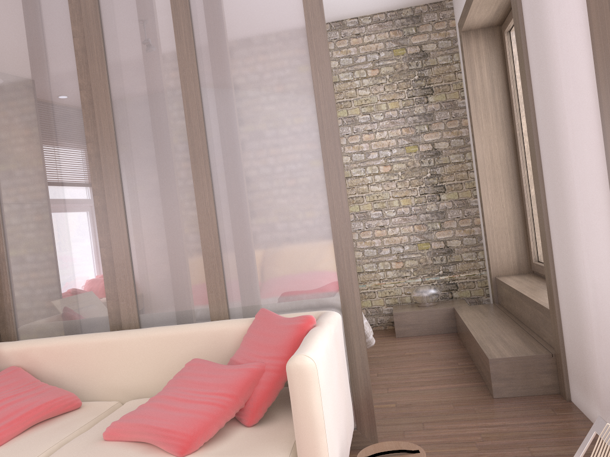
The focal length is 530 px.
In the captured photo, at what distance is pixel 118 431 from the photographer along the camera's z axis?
2.00 meters

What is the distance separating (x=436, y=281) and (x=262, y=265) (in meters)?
3.07

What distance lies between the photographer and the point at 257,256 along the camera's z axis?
2766 millimetres

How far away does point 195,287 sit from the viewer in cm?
288

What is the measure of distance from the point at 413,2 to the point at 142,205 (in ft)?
12.2

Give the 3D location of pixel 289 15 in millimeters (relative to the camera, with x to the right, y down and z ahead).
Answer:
(-78, -1091, 2707)

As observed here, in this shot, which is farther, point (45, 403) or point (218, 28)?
point (218, 28)

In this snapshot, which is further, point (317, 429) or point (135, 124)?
point (135, 124)

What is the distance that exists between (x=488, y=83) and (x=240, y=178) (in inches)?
121

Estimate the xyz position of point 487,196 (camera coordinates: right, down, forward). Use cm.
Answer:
(168, -30, 486)

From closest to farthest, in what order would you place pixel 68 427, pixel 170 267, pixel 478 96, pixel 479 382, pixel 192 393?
pixel 192 393 < pixel 68 427 < pixel 170 267 < pixel 479 382 < pixel 478 96

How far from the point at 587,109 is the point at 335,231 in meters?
1.29

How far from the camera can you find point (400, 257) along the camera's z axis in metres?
5.44

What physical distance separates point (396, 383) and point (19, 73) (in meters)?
3.09

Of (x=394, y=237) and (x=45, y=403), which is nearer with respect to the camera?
(x=45, y=403)

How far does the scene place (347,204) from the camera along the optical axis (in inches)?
105

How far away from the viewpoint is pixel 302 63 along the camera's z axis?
2701 millimetres

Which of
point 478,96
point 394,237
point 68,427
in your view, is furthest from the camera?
point 394,237

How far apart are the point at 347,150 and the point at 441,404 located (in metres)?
3.02

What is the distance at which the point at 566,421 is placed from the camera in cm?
271

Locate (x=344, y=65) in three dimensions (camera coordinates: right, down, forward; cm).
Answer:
(40, -169, 548)

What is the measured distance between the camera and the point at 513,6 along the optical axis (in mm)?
3042

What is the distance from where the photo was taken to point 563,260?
2.79m
